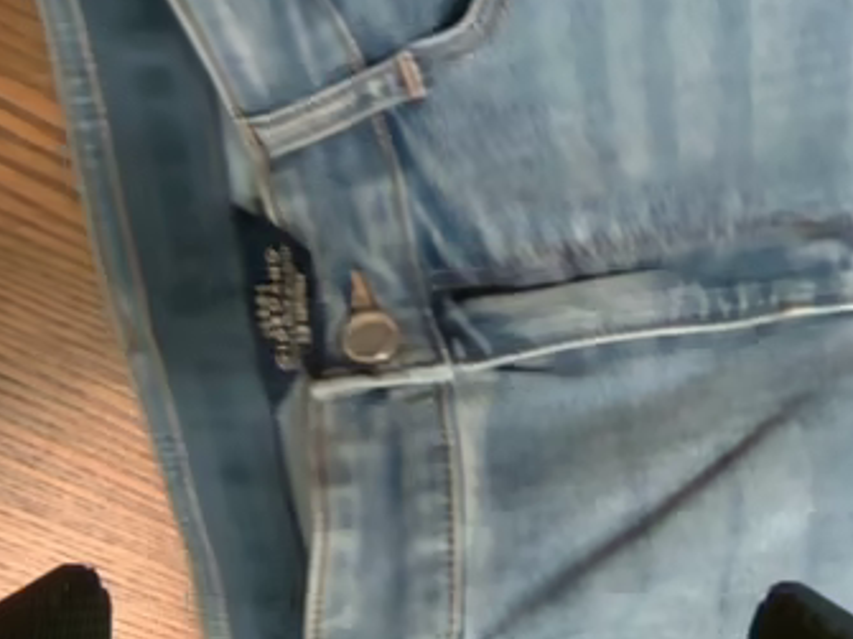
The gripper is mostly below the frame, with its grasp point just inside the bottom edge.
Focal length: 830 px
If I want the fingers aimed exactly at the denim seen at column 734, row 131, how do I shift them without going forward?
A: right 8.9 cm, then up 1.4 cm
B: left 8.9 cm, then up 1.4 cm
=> A
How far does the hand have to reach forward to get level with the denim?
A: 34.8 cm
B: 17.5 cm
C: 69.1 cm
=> B
